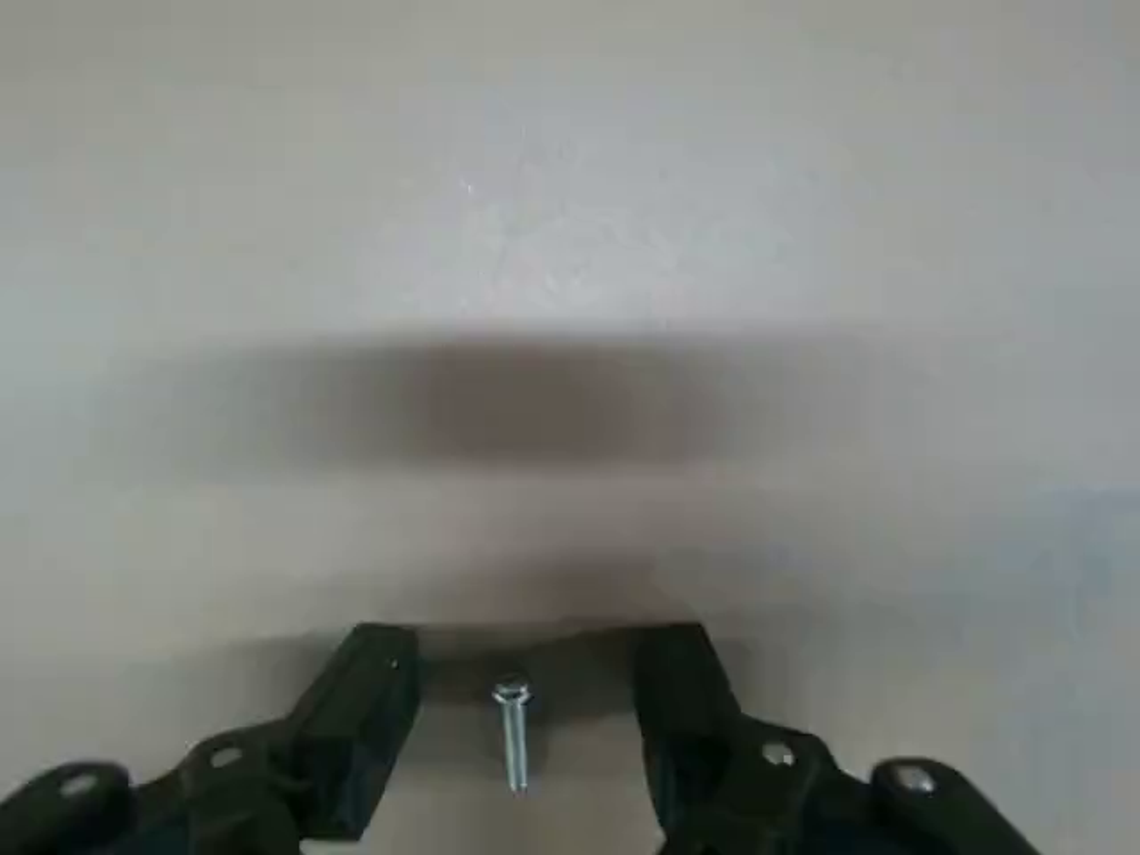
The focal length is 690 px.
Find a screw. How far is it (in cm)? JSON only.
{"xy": [512, 693], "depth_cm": 15.8}
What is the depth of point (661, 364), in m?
0.151
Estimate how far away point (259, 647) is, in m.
0.158
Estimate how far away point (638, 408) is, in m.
0.152
